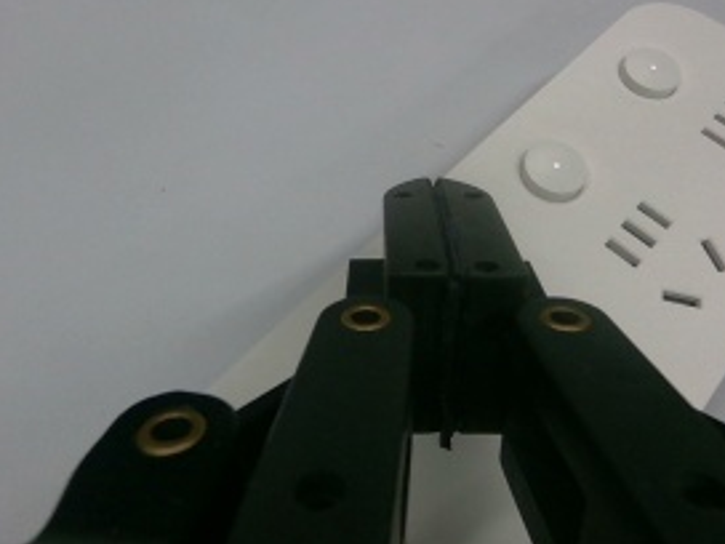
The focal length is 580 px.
Input: Give your best guess for how wide the round button is. I need it in millimetres. Number only.
Output: 15
